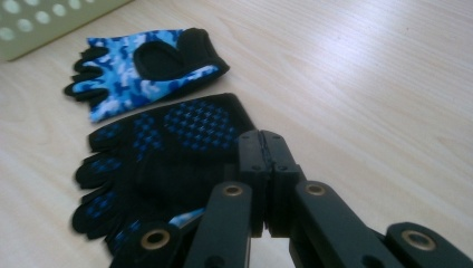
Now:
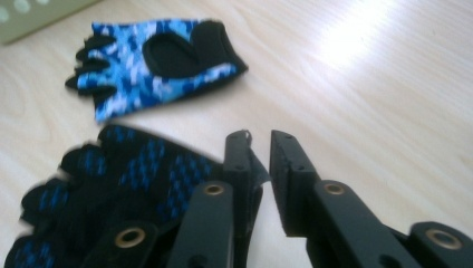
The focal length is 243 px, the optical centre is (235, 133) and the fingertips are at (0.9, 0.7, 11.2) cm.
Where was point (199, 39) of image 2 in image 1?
[184, 45]
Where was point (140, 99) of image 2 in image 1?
[130, 100]
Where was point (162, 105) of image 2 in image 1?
[150, 103]
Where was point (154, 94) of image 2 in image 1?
[143, 94]
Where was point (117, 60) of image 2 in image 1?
[110, 68]
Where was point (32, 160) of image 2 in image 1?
[34, 158]
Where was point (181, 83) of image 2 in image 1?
[167, 83]
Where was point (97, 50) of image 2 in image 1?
[92, 61]
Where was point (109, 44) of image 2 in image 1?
[103, 55]
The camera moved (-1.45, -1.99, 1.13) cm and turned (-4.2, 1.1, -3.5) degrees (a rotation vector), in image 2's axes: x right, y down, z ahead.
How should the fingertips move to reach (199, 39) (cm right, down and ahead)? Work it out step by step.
Match in image 1: (184, 45)
Lens distortion: small
With the camera's turn undone = (184, 45) rotated by (4.2, -1.1, 3.5) degrees = (184, 21)
Disparity in y = 21 − 39 = -18 px
Pixels from centre = 21 − 133 = -112 px
Depth = (focal length × move down − pixels from centre × move ahead) ÷ disparity = (243 × (-1.99) − (-112) × 1.13) ÷ (-18) = (-483.57 − (-126.56)) ÷ (-18) = -357.01 ÷ (-18) = 19.8 cm
Right of the camera = (x − centre x) × depth ÷ focal length = (199 − 235) × 19.8 ÷ 243 = -2.9 cm
Down from the camera = (y − centre y) × depth ÷ focal length = (39 − 133) × 19.8 ÷ 243 = -7.7 cm
Offset = (right, down, depth) − fingertips = (-2.9, -7.7, 19.8) − (0.9, 0.7, 11.2) = (-3.8, -8.4, 8.6) cm
Would the fingertips close on that exact spot? no
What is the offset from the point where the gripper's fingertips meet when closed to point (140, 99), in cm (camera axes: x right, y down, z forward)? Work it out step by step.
Match in image 1: (130, 100)
Lens distortion: small
With the camera's turn undone = (130, 100) rotated by (4.2, -1.1, 3.5) degrees = (126, 75)
Disparity in y = 75 − 99 = -24 px
Pixels from centre = 75 − 133 = -58 px
Depth = (focal length × move down − pixels from centre × move ahead) ÷ disparity = (243 × (-1.99) − (-58) × 1.13) ÷ (-24) = (-483.57 − (-65.54)) ÷ (-24) = -418.03 ÷ (-24) = 17.4 cm
Right of the camera = (x − centre x) × depth ÷ focal length = (140 − 235) × 17.4 ÷ 243 = -6.8 cm
Down from the camera = (y − centre y) × depth ÷ focal length = (99 − 133) × 17.4 ÷ 243 = -2.4 cm
Offset = (right, down, depth) − fingertips = (-6.8, -2.4, 17.4) − (0.9, 0.7, 11.2) = (-7.7, -3.1, 6.2) cm
Would the fingertips close on that exact spot? no
